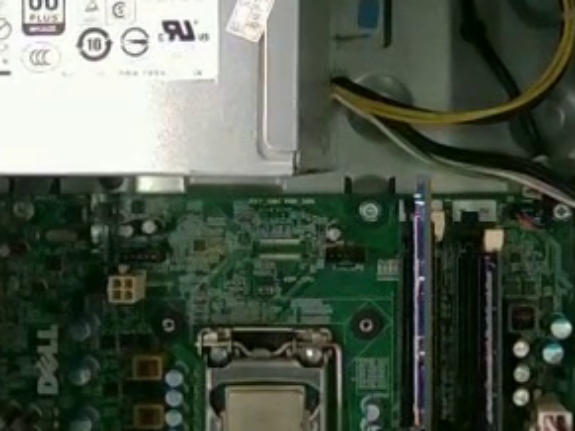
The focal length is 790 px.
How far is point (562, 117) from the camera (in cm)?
30.8
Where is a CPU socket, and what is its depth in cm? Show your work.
Pixel: (267, 392)
Endpoints: (206, 417), (327, 417)
Apparent span = 327 − 206 = 121 px
Real span ≈ 4.4 cm
Distance = focal length × real span / apparent span = 790 × 4.4 / 121 = 28.7 cm
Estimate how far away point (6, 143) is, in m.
0.157
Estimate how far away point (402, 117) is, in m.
0.279
